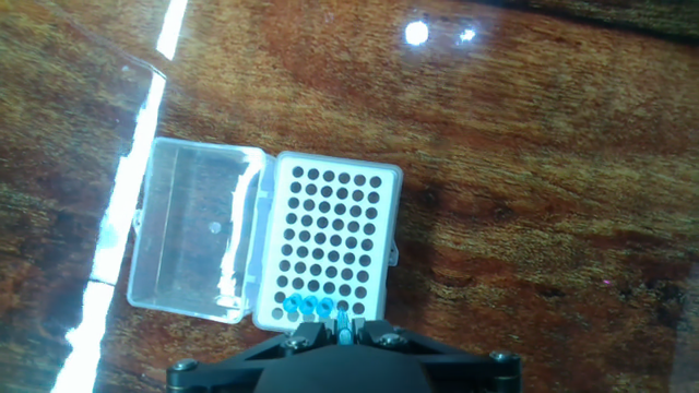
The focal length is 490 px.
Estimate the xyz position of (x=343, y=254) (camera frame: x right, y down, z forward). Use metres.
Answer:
(-0.006, 0.041, 0.324)

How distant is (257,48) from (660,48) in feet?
1.021

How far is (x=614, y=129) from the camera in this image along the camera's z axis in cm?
37.7

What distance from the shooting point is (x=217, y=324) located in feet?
1.253

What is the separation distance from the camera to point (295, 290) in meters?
0.324

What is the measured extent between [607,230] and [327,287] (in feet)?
0.715

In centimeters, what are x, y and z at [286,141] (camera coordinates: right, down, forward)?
(-5.2, -4.0, 38.7)

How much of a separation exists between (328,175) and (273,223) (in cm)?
4.8

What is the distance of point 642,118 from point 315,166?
0.832ft

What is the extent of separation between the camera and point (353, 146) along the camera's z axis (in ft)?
1.262

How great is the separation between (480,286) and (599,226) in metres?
0.100

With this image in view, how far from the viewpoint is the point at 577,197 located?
376mm

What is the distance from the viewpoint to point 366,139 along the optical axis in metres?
0.385

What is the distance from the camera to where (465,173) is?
38.0 centimetres

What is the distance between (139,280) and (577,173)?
1.123ft

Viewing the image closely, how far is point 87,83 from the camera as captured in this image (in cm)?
39.5

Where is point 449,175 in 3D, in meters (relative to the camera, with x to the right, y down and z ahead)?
(0.074, -0.013, 0.381)

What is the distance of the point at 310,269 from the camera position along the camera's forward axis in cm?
32.4
